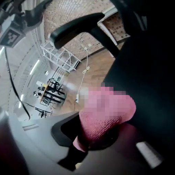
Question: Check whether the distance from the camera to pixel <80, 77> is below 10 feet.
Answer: Yes

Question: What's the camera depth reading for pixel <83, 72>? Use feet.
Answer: 5.1 feet

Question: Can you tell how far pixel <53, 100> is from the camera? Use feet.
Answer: 5.7 feet

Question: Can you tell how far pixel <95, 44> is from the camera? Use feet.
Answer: 4.1 feet

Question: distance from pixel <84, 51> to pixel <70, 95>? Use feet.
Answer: 5.5 feet

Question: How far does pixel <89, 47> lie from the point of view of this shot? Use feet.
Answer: 4.7 feet

